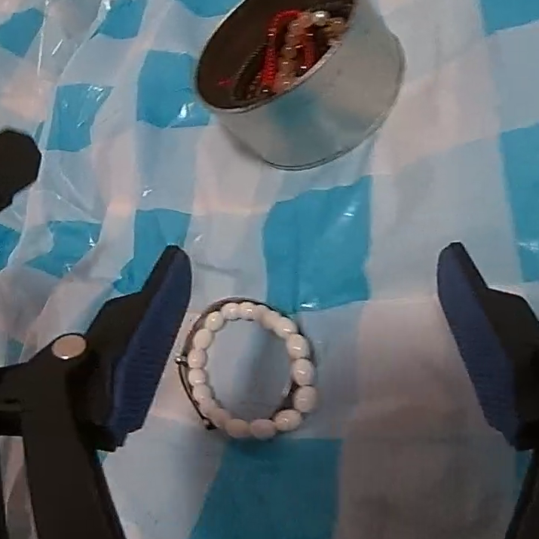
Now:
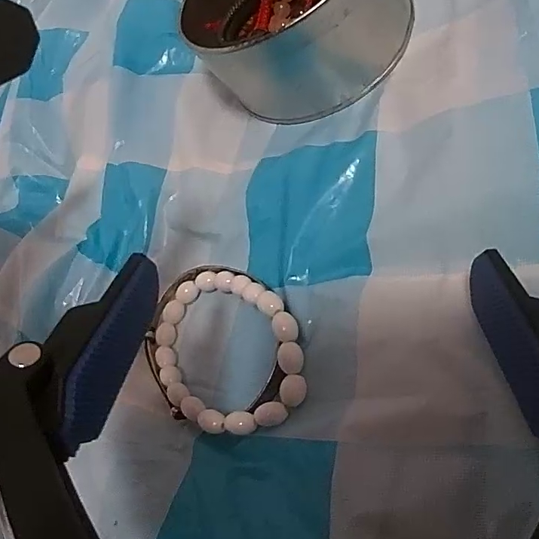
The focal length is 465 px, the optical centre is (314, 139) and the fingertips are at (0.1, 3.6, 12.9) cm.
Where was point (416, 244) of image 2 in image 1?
[406, 271]
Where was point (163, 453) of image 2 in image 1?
[197, 458]
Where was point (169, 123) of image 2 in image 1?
[191, 170]
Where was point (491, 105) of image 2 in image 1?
[468, 148]
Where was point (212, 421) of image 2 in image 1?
[238, 428]
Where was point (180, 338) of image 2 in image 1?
[209, 361]
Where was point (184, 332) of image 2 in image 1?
[212, 356]
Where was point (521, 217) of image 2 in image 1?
[494, 245]
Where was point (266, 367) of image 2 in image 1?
[283, 381]
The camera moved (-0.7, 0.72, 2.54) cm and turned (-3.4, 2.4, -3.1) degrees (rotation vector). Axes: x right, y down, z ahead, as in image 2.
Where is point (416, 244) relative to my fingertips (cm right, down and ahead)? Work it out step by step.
Match in image 1: (406, 271)
Lens distortion: small
Without the rotation = (406, 271) rotated by (3.4, -2.4, 3.1) degrees = (378, 245)
Disparity in x = 378 - 416 = -38 px
Pixels from centre = 378 - 314 = 64 px
Depth = (focal length * move right - pixels from centre * move ahead) / disparity = (465 * (-0.7) - 64 * 2.54) / (-38) = (-325.5 - 162.56) / (-38) = -488.06 / (-38) = 12.8 cm
Right of the camera = (x - centre x) * depth / focal length = (416 - 314) * 12.8 / 465 = 2.8 cm
Down from the camera = (y - centre y) * depth / focal length = (244 - 139) * 12.8 / 465 = 2.9 cm
From the fingertips = (right, down, depth) - fingertips = (2.8, 2.9, 12.8) - (0.1, 3.6, 12.9) = (2.7, -0.7, -0.1) cm
Between the fingers? maybe
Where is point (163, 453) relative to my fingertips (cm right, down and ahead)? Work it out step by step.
Match in image 1: (197, 458)
Lens distortion: too large to triangulate
Depth by eye ≈ 12.3 cm
Right of the camera ≈ -5.1 cm
Down from the camera ≈ 10.5 cm
From the fingertips = (right, down, depth) - fingertips = (-5.1, 10.5, 12.3) - (0.1, 3.6, 12.9) = (-5.2, 6.9, -0.6) cm
Between the fingers? no
